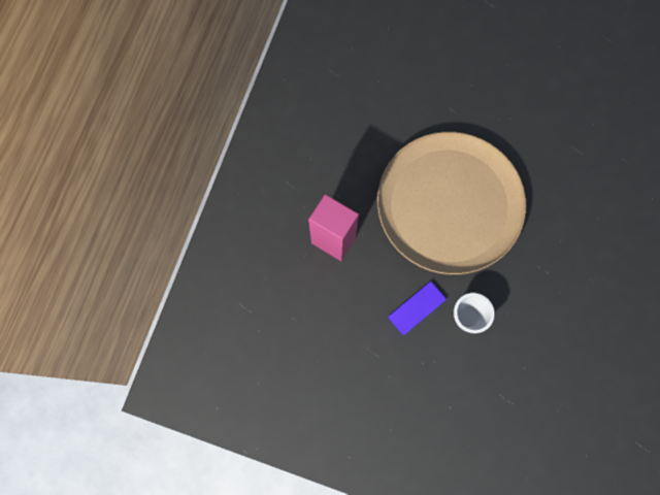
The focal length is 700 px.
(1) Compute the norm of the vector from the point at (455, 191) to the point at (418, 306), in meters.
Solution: 0.172 metres
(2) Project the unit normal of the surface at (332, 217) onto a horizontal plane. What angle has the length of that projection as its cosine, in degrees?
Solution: 90°
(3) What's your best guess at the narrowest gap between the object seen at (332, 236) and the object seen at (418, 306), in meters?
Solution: 0.099 metres
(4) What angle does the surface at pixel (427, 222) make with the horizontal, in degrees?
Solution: 0°
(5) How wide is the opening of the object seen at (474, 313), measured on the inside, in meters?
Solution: 0.044 metres
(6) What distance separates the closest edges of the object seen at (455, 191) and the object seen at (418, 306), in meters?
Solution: 0.015 metres
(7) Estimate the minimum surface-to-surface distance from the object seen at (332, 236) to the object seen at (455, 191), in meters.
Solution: 0.038 metres
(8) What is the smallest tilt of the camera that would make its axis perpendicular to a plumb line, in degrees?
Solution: 77°
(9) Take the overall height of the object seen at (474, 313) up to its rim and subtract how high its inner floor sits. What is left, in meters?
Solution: 0.042 metres
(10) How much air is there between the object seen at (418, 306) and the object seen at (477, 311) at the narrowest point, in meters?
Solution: 0.019 metres
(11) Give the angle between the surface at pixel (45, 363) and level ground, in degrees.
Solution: 90°
